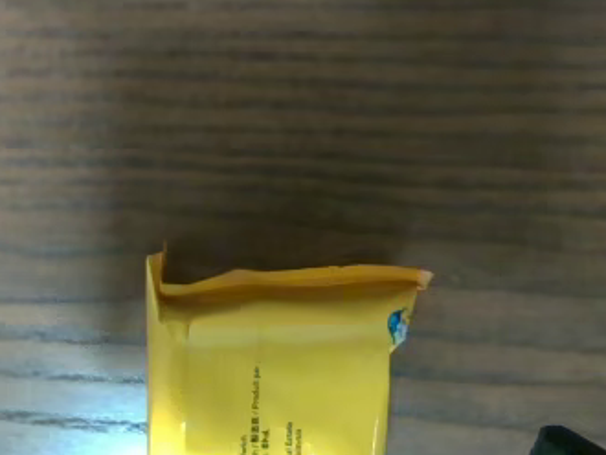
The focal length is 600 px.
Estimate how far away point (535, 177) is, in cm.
14.0
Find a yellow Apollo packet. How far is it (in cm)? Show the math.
Position in the image: (270, 342)
Endpoints: (150, 413), (387, 415)
Apparent size = sqrt((387 - 150)^2 + (415 - 413)^2) = 237 px
True size: about 4.8 cm
Depth = focal length * true size / apparent size = 600 * 4.8 / 237 = 12.2 cm
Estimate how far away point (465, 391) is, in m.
0.143
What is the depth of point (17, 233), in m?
0.146
